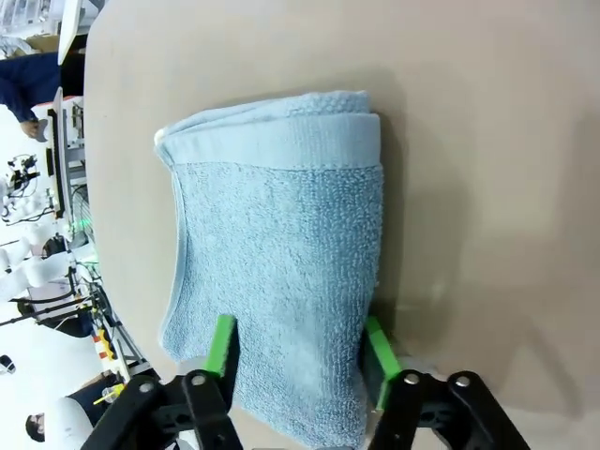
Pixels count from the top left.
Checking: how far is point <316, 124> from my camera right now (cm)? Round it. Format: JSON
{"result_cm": 12}
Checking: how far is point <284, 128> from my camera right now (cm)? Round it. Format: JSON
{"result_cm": 13}
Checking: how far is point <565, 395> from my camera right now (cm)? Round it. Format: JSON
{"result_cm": 9}
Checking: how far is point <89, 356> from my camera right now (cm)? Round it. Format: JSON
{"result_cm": 259}
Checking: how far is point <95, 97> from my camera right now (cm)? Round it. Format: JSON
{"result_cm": 47}
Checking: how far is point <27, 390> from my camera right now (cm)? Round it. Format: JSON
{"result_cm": 208}
